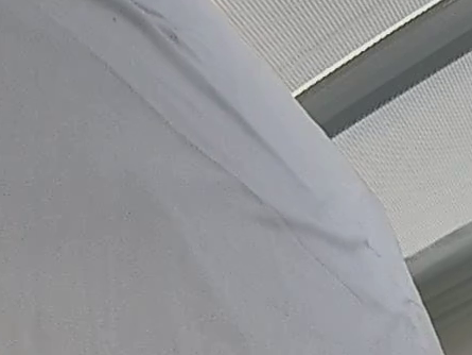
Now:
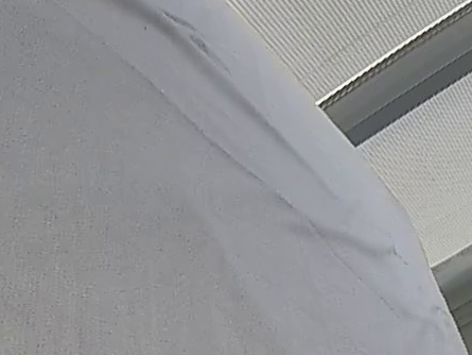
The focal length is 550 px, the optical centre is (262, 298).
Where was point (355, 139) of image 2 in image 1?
[331, 131]
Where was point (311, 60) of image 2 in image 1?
[292, 52]
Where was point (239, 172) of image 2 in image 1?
[207, 163]
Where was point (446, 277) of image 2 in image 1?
[417, 270]
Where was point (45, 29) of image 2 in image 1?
[12, 20]
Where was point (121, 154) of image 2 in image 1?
[85, 145]
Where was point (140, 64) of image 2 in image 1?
[109, 55]
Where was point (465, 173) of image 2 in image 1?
[441, 166]
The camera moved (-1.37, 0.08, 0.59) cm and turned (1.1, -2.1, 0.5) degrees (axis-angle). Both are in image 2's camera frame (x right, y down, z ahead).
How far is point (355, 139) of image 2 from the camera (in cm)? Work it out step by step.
In image 1: (331, 131)
Lens distortion: small
Corrected for the turn = (331, 131) rotated by (-1.1, 2.1, -0.5) degrees = (350, 141)
Shift in x = 350 − 355 = -5 px, too small to triangulate
Depth by eye ≈ 144.5 cm
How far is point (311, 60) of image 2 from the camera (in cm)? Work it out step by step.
In image 1: (292, 52)
Lens distortion: too large to triangulate
Depth by eye ≈ 136.5 cm
